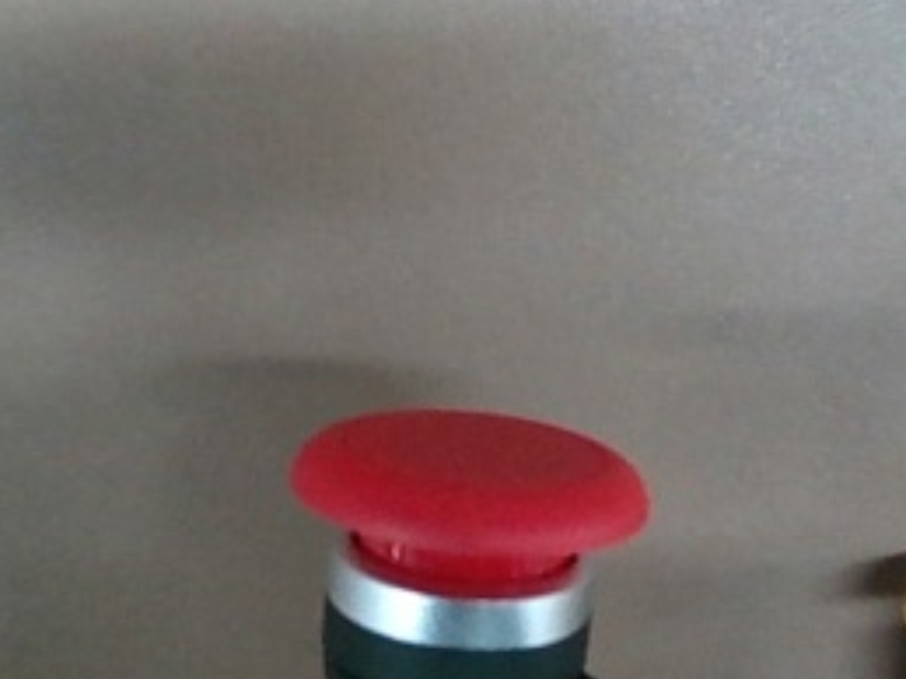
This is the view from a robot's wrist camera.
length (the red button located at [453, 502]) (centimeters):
3.6
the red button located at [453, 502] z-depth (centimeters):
13.5
